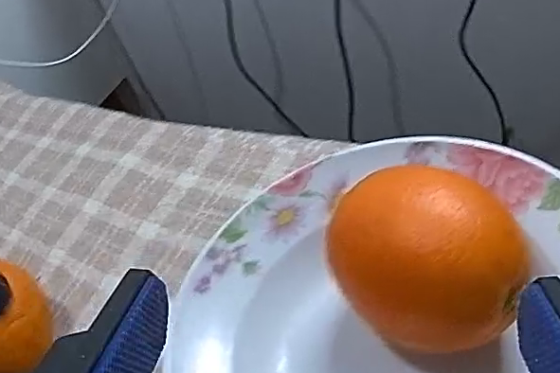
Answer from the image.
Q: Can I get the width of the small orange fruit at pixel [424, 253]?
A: ~7.0 cm
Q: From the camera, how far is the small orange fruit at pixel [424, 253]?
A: ~17.7 cm
